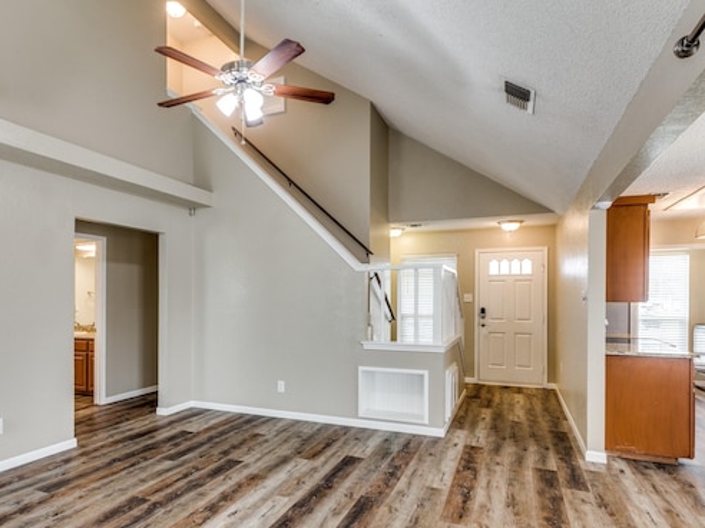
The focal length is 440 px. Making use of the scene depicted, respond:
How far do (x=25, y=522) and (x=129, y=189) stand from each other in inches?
118

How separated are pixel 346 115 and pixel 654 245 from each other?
4.65 metres

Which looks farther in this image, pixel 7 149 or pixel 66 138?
pixel 66 138

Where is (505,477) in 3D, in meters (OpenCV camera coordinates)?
(1.16, 1.64, 3.47)

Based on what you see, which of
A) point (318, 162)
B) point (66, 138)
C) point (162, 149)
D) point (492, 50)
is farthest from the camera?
point (318, 162)

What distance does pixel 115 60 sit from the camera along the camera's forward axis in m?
4.25

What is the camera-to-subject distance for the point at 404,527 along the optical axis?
2.68 metres

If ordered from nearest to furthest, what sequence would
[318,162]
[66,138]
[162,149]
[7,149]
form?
[7,149]
[66,138]
[162,149]
[318,162]

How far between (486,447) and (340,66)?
4.03m

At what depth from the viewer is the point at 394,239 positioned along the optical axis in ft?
24.7

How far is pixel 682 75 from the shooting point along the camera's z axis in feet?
5.72

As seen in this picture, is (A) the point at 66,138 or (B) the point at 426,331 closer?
(A) the point at 66,138

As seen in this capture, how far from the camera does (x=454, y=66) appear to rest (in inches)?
119

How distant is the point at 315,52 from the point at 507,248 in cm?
413

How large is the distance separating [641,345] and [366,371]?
267cm

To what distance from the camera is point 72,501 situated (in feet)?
9.22

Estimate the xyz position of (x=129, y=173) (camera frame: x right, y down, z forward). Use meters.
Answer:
(-2.17, -0.87, 4.13)

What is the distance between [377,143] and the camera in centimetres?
607

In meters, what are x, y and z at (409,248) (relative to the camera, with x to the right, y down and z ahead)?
(0.92, -0.26, 7.52)

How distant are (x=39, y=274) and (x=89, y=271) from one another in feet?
10.8

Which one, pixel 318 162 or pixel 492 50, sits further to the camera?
pixel 318 162

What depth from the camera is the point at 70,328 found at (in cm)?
382

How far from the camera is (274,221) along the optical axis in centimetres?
502
